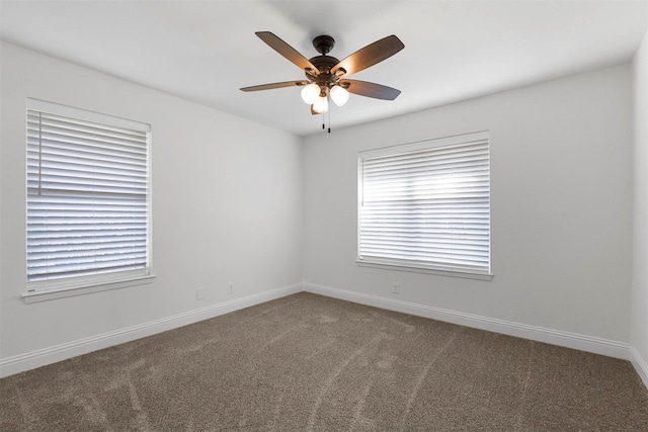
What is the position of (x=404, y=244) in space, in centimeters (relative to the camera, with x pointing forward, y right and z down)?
(413, 107, 38)

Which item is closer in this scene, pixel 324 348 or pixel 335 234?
pixel 324 348

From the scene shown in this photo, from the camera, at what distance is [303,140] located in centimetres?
517

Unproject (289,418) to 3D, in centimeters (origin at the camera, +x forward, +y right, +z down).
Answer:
(194, -22, 126)

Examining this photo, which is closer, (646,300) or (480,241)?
(646,300)

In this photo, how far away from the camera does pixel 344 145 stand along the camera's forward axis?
4652 millimetres

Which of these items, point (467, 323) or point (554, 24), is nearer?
point (554, 24)

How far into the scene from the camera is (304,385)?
2.30 meters

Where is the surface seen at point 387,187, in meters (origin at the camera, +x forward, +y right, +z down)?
(4.29, 0.87, -0.39)

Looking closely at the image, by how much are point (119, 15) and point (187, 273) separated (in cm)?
256

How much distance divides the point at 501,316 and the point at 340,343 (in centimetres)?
176

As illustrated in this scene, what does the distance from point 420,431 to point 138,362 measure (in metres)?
2.32

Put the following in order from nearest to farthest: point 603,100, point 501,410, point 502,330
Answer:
point 501,410 < point 603,100 < point 502,330

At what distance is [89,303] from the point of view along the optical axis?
2.87 metres

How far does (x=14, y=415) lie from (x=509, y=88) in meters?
4.82

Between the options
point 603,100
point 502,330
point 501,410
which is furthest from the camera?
point 502,330

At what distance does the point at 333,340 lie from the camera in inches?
123

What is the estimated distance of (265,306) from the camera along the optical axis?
432 centimetres

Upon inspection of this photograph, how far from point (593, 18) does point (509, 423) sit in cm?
270

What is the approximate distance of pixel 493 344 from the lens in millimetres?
3025

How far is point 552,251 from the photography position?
303 centimetres

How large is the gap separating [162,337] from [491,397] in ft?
9.96

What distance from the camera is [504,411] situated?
2.01 m
